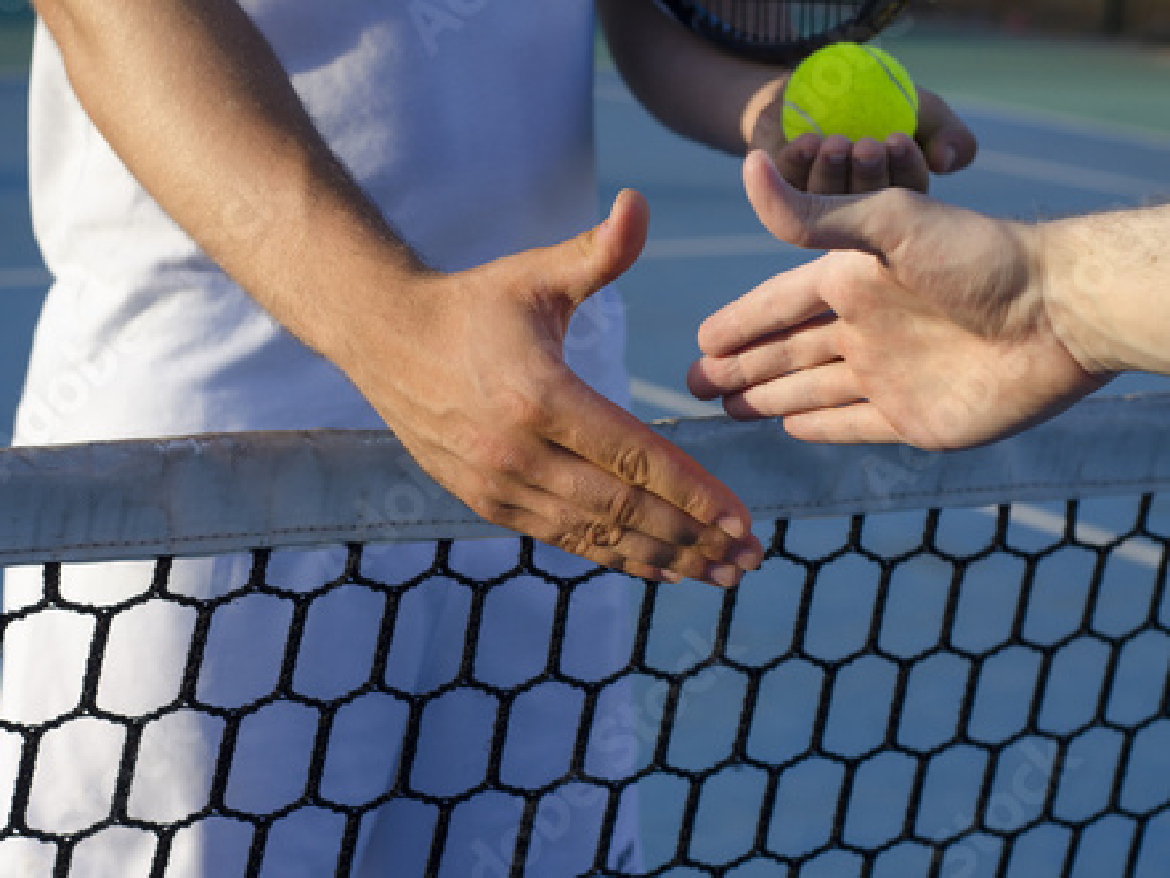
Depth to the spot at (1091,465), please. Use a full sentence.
As far as I can tell, the spot at (1091,465) is 1107 mm from the camera.

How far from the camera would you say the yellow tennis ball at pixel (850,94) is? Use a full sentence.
From the viewpoint of this photo, the yellow tennis ball at pixel (850,94) is 1431 mm away.

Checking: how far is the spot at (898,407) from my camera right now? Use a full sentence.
The spot at (898,407) appears at a camera distance of 1013 mm.

